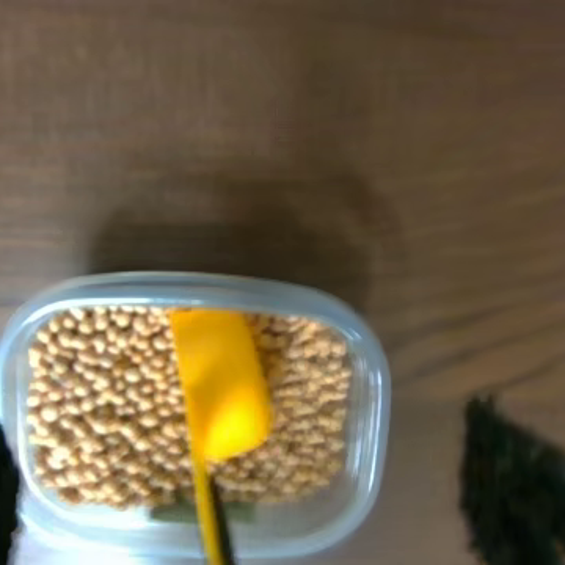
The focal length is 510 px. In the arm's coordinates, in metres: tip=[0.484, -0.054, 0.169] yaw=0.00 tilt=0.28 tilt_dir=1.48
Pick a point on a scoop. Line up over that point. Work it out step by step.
Scoop: pixel (226, 400)
Going straight down, the gripper lands at: (218, 323)
Error right in the picture ≈ 0.004 m
Error up in the picture ≈ -0.029 m
Picture right, in the arm's axes = (cos(yaw), sin(yaw)) = (cos(0.00), sin(0.00)) = (1.000, 0.000)
Picture up, in the arm's axes = (-sin(yaw), cos(yaw)) = (0.000, 1.000)
Move = error right × picture right + error up × picture up = 0.004 × (1.000, 0.000) + (-0.029) × (0.000, 1.000) = (0.004, -0.029) m
New position = tip + move = (0.484, -0.054) + (0.004, -0.029) = (0.488, -0.083) m
Length of the move = √(0.004² + (-0.029)²) = 0.029 m
Lined up to begin with (within 0.02 m)? 0.029 ≥ 0.02, so no
